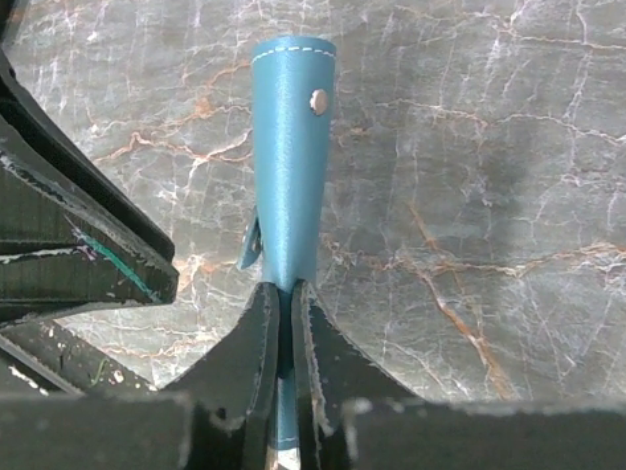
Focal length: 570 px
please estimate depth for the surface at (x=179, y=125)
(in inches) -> approximately 11.4in
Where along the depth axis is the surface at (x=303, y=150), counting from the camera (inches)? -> approximately 5.5in
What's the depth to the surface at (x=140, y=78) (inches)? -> approximately 12.1in
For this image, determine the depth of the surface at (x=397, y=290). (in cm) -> approximately 22.4cm
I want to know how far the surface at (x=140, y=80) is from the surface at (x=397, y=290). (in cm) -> approximately 18.6cm
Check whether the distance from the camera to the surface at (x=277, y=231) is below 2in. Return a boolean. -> false
